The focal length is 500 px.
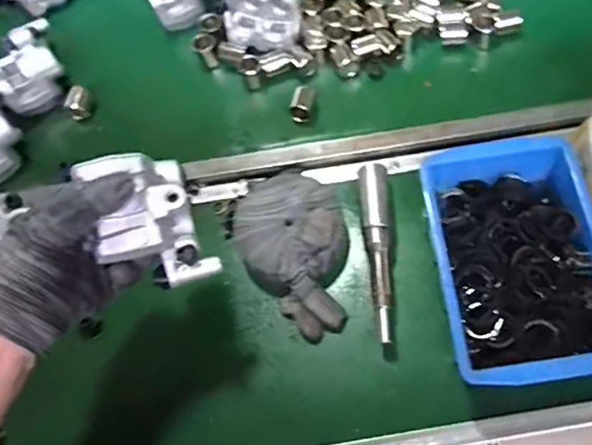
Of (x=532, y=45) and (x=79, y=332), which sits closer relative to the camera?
(x=79, y=332)

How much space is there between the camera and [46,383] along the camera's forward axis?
0.471 meters

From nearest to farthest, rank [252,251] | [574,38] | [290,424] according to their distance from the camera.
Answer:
[290,424], [252,251], [574,38]

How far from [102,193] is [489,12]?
43.5 cm

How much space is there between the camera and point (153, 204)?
0.375 metres

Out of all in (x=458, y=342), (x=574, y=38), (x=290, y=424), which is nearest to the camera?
(x=458, y=342)

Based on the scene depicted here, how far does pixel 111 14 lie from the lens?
69.8 centimetres

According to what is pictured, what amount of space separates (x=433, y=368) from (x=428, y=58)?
346 millimetres

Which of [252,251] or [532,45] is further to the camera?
[532,45]

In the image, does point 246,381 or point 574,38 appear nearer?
point 246,381

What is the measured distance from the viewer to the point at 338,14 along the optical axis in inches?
22.79

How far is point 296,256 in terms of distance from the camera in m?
0.448

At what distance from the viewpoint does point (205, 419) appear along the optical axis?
1.439 feet

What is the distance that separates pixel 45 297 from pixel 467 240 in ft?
1.023

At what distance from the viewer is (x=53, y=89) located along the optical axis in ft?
2.011

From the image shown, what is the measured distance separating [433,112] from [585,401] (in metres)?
0.343

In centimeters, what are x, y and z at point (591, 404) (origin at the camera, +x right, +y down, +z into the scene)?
(24.4, 15.0, 37.4)

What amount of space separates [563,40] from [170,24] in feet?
1.476

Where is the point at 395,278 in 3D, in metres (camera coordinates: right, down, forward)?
(0.095, 0.053, 0.466)

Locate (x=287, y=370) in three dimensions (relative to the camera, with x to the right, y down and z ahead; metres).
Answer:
(-0.007, 0.131, 0.443)

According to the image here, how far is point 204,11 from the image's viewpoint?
0.607 meters

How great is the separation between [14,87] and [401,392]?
1.728 ft

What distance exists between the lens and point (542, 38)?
0.553m
